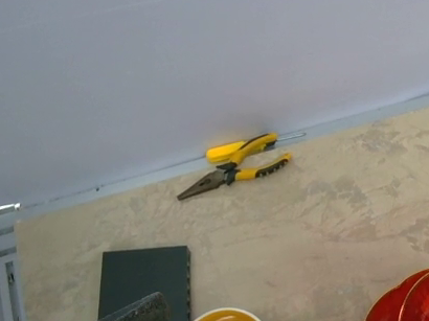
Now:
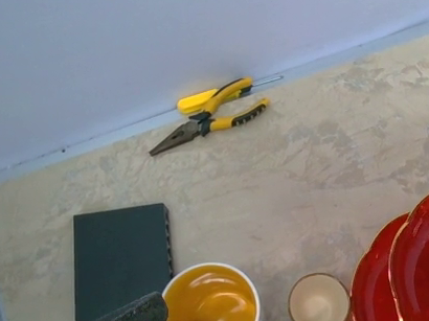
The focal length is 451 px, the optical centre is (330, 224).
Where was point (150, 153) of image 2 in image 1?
[177, 197]
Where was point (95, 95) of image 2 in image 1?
[134, 142]
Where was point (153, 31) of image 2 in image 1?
[193, 90]
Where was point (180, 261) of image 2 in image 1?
[198, 302]
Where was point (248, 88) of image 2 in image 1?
[273, 142]
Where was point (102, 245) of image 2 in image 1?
[126, 281]
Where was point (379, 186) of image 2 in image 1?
[389, 242]
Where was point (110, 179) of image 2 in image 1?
[139, 219]
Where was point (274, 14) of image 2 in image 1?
[303, 79]
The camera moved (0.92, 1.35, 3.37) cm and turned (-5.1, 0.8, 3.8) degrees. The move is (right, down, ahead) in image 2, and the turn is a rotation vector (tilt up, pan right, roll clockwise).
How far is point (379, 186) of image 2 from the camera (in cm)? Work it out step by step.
In image 1: (389, 242)
Lens distortion: small
Corrected for the turn = (389, 242) rotated by (5.1, -0.8, -3.8) degrees = (382, 198)
Disparity in y = 198 - 186 = 12 px
Pixels from centre = 198 - 224 = -26 px
Depth = (focal length × move down - pixels from centre × move ahead) / disparity = (451 × 1.35 - (-26) × 3.37) / 12 = (608.85 - (-87.62)) / 12 = 696.47 / 12 = 58.0 cm
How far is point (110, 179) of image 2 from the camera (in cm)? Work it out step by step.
In image 1: (139, 219)
Lens distortion: small
Corrected for the turn = (139, 219) rotated by (5.1, -0.8, -3.8) degrees = (130, 192)
Disparity in x = 130 - 110 = 20 px
Pixels from centre = 130 - 330 = -200 px
Depth = (focal length × move right - pixels from centre × move ahead) / disparity = (451 × 0.92 - (-200) × 3.37) / 20 = (414.92 - (-674)) / 20 = 1088.92 / 20 = 54.4 cm
